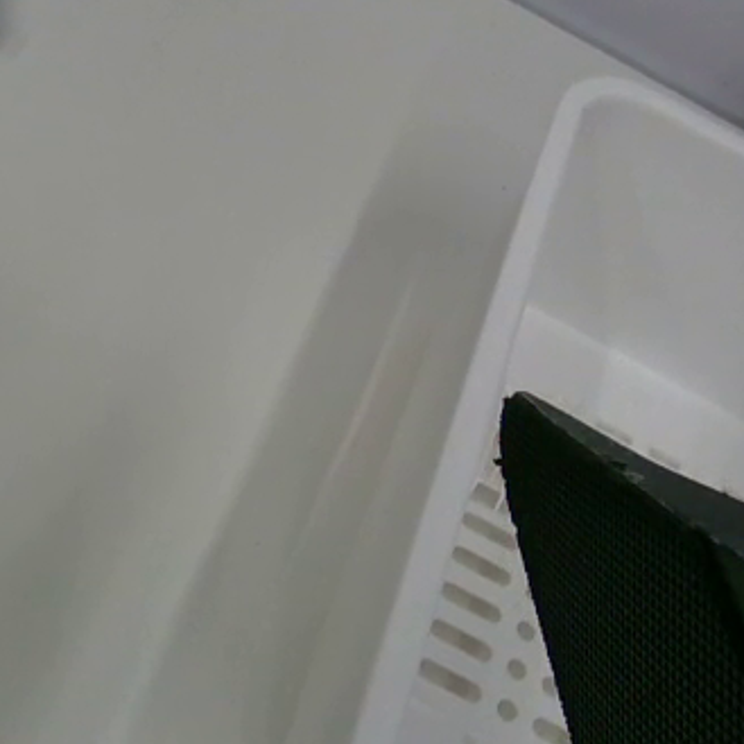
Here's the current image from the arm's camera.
Input: Determine the axial distance between the fingertips and the white bin @ (713, 306). Report lengths in cm.
Output: It's 20.2 centimeters.
Input: Looking at the image, is the white bin @ (713, 306) situated on the gripper's left or right?
Output: Looks like right.
